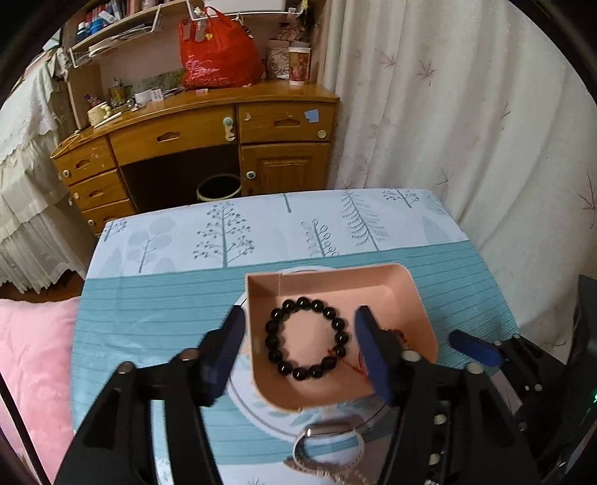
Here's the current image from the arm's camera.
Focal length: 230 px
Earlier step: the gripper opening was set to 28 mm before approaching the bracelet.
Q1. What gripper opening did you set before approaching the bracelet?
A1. 28 mm

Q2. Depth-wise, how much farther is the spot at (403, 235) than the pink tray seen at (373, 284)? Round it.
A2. Around 7 centimetres.

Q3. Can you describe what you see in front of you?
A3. I see my dark gripper fingers over a pink tray holding a black beaded bracelet on a blue and white covered table, with a wooden desk and pale curtains behind.

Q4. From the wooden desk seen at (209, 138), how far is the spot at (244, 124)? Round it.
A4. Around 13 centimetres.

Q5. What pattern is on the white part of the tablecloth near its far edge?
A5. It has a pattern of trees and leafy plants in blue-grey tones.

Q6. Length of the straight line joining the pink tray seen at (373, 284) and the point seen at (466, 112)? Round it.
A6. Around 37 centimetres.

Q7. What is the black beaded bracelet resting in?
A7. The black beaded bracelet is resting in a pink tray.

